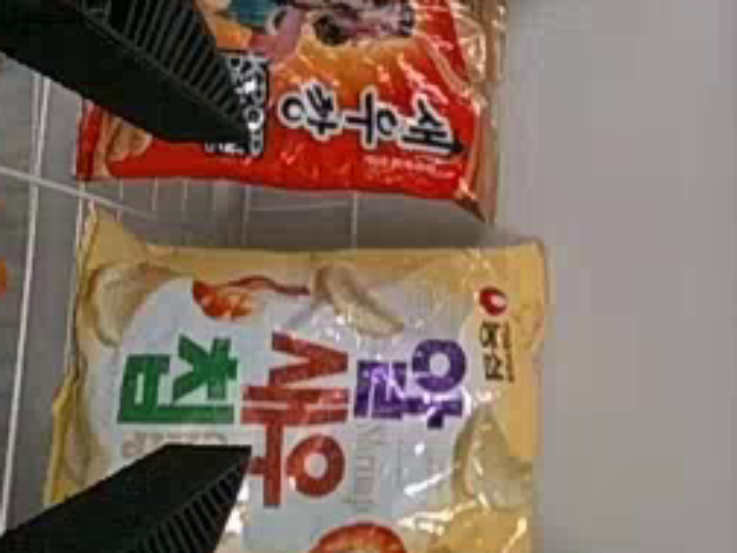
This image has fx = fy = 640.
Input: Pixel (250,396) is how far from the camera? Roughly is fine.
Output: 30 cm.
Input: How far is pixel (440,472) from pixel (410,452)? Roughly is fine.
Output: 2 cm.
Input: whats closer to the camera pixel (203,80) or pixel (235,323)
Output: Pixel (203,80).
Input: Estimate how far from the lens pixel (641,375) is. Roughly is fine.
Output: 32 cm.
Input: How far is pixel (641,375) to pixel (250,396)? Roughly is fine.
Output: 20 cm.
Input: What distance separates pixel (440,472) from the camera? Roughly is fine.
Output: 30 cm.
Input: Pixel (410,452) is how far from the camera? Roughly is fine.
Output: 30 cm.
